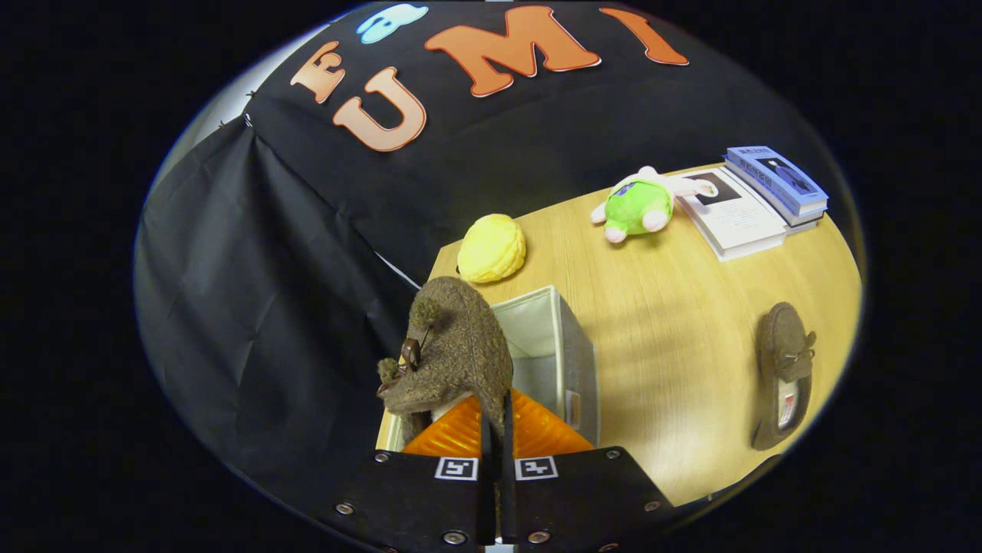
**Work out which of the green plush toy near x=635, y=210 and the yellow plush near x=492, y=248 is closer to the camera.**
The green plush toy.

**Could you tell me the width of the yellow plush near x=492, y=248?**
14 cm.

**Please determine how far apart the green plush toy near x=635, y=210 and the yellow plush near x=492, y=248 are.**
28 cm.

